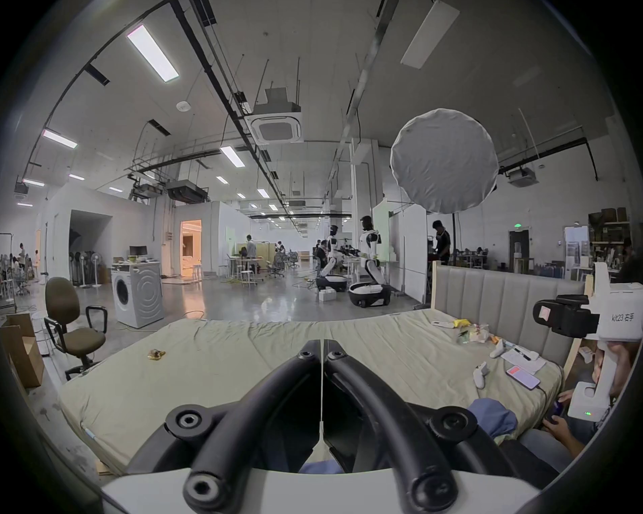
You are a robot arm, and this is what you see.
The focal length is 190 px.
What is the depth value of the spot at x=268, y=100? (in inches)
The spot at x=268, y=100 sits 155.8 inches from the camera.
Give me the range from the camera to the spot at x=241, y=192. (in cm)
The camera is separated from the spot at x=241, y=192 by 767.9 centimeters.
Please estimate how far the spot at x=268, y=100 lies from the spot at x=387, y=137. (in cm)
Between the spot at x=268, y=100 and the spot at x=387, y=137, the distance is 417.6 centimeters.
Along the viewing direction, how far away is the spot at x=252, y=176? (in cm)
The z-distance from the camera to the spot at x=252, y=176 is 754.5 centimeters.
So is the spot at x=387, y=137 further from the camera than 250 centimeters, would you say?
Yep.
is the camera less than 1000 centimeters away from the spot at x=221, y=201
Yep.
